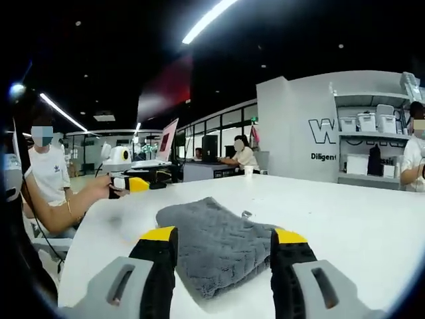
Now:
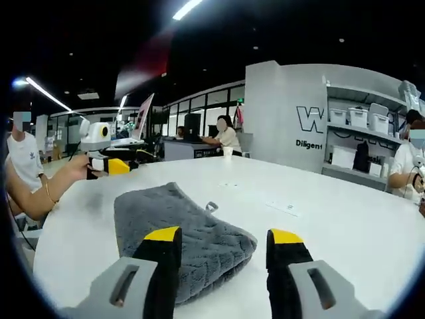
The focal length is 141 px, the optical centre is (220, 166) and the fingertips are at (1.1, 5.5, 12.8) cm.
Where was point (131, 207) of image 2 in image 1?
[175, 218]
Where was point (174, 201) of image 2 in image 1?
[213, 212]
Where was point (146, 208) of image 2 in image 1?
[189, 219]
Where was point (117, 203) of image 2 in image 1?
[159, 216]
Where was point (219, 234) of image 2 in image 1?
[258, 232]
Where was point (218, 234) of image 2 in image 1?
[258, 232]
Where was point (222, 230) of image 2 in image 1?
[261, 230]
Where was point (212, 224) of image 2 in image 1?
[250, 226]
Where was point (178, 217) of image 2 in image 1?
[220, 224]
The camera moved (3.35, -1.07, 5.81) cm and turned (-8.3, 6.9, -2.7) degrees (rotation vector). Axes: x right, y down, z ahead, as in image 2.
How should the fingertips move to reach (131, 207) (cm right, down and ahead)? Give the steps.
Match in image 1: (175, 218)
Lens distortion: too large to triangulate
Depth by eye ≈ 21.2 cm
Right of the camera ≈ -16.1 cm
Down from the camera ≈ 7.4 cm
Offset = (right, down, depth) − fingertips = (-16.1, 7.4, 21.2) − (1.1, 5.5, 12.8) = (-17.2, 1.9, 8.4) cm
Between the fingers? no
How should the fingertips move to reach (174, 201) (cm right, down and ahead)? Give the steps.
Match in image 1: (213, 212)
Lens distortion: too large to triangulate
Depth by eye ≈ 26.2 cm
Right of the camera ≈ -9.0 cm
Down from the camera ≈ 6.8 cm
Offset = (right, down, depth) − fingertips = (-9.0, 6.8, 26.2) − (1.1, 5.5, 12.8) = (-10.1, 1.3, 13.4) cm
Between the fingers? no
